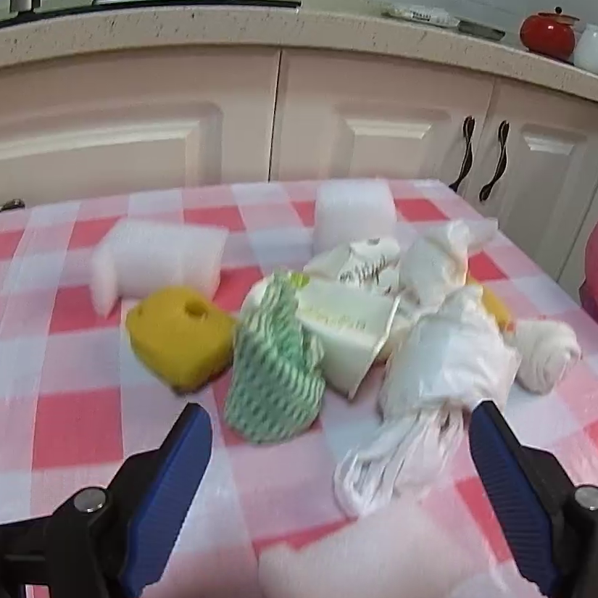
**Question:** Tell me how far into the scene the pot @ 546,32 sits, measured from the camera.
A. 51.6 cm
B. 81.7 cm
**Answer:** B. 81.7 cm

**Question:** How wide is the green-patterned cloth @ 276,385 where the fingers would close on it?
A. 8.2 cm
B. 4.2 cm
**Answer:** B. 4.2 cm

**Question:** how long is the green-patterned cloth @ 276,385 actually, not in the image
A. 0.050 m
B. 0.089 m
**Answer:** B. 0.089 m

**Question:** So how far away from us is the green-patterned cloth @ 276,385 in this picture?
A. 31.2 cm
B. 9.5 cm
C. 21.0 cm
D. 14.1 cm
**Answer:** C. 21.0 cm

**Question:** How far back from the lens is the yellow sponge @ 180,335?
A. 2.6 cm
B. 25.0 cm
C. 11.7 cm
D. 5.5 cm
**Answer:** B. 25.0 cm

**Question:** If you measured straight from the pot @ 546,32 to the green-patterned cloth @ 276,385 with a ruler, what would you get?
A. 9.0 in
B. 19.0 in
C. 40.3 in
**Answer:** C. 40.3 in

